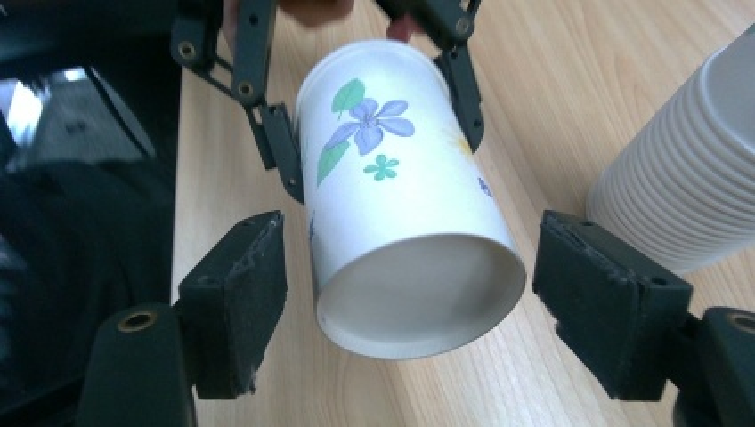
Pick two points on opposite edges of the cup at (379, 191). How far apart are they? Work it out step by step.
Physical size ≈ 10.4 cm
Edge pixels: (324, 57), (444, 350)
Apparent size = sqrt((444 - 324)^2 + (350 - 57)^2) = 317 px
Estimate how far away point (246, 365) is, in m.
0.072
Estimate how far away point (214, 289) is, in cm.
6.4
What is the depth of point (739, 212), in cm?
15.5
